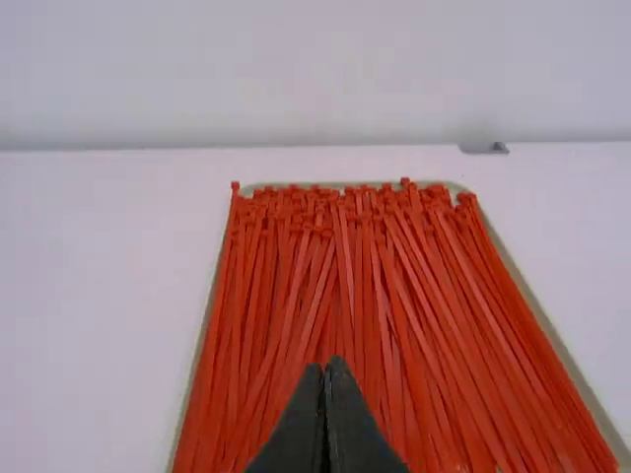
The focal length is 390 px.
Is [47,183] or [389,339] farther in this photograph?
[47,183]

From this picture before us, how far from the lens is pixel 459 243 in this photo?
358mm

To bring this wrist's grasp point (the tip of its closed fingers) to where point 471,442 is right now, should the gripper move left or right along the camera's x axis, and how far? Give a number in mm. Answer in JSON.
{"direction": "right", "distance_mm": 85}

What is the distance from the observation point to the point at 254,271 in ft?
1.074

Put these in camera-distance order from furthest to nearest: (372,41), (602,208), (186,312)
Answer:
(372,41), (602,208), (186,312)

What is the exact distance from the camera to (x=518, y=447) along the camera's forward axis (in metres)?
0.220

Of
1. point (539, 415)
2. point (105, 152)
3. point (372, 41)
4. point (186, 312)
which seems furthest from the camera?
point (105, 152)

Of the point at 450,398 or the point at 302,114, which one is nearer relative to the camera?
the point at 450,398

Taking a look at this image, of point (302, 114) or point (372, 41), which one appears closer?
point (372, 41)

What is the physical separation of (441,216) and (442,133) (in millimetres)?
224

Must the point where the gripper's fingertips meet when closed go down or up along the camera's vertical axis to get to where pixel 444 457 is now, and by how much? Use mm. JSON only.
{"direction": "down", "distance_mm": 88}

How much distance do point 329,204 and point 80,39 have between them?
36.5 cm

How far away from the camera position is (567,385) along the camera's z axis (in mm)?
250

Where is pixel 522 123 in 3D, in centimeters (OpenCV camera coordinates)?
(28.7, -16.9, 55.4)

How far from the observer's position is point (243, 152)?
0.518 metres

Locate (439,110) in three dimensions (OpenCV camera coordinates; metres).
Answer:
(0.161, -0.181, 0.536)

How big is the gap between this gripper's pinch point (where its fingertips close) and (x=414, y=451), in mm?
158

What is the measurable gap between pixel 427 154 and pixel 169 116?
35.4 cm

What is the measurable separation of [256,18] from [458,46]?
254 millimetres

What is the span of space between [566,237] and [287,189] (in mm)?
292

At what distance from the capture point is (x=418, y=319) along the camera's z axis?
0.289 metres

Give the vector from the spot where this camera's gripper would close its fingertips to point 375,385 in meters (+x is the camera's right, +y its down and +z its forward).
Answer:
(0.033, 0.060, 0.153)

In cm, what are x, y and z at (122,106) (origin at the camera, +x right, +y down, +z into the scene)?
(-26.8, -17.7, 50.8)

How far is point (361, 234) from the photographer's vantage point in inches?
14.17

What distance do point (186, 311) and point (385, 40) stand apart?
397mm

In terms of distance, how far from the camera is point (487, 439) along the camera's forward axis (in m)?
0.222

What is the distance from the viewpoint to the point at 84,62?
472mm
